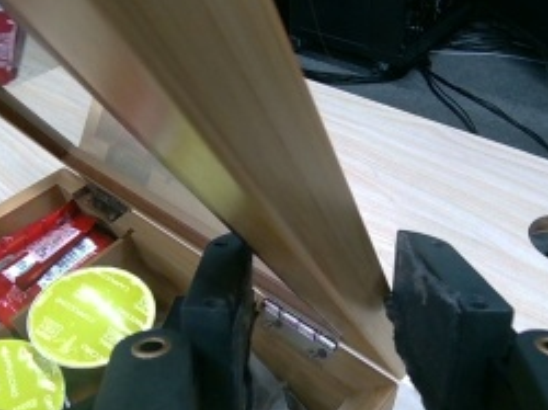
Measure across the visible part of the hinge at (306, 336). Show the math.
Physical size ≈ 3.6 cm
Edge pixels: (262, 305), (332, 354)
Size in pixels = √((332 − 262)² + (354 − 305)²) = 85 px
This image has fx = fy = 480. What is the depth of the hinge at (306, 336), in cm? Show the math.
Depth = focal length × physical size / size in pixels = 480 × 3.6 / 85 = 20.3 cm
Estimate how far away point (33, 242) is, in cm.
25.0
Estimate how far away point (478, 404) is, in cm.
7.7
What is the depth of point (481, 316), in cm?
7.2
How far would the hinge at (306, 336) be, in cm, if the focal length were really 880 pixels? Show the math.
Depth = focal length × physical size / size in pixels = 880 × 3.6 / 85 = 37.3 cm
